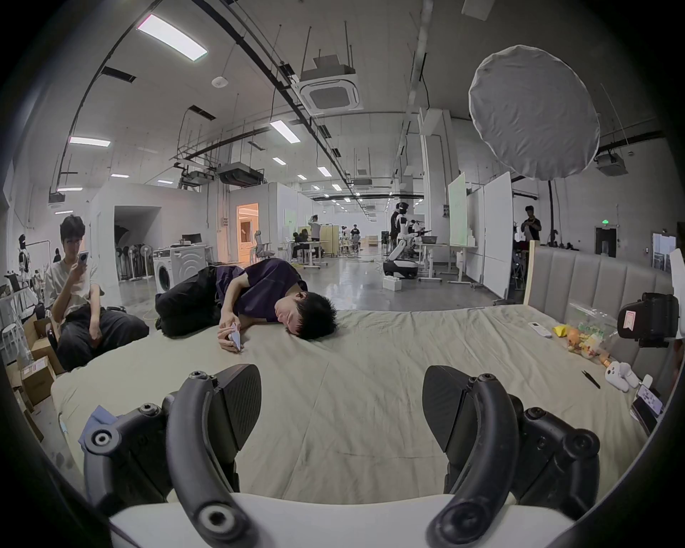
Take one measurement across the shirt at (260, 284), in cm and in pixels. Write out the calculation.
Real size ≈ 27.5 cm
Endpoints: (257, 262), (267, 321)
Apparent size = √((267 - 257)² + (321 - 262)²) = 60 px
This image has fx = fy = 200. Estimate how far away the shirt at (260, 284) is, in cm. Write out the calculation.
Distance from the camera = focal length × real size / apparent size = 200 × 27.5 / 60 = 91.7 cm
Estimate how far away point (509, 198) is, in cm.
193.3
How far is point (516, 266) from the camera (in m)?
2.95
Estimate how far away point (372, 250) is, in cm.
670.8
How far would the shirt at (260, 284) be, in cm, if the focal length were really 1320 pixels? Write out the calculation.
Distance from the camera = focal length × real size / apparent size = 1320 × 27.5 / 60 = 605.0 cm
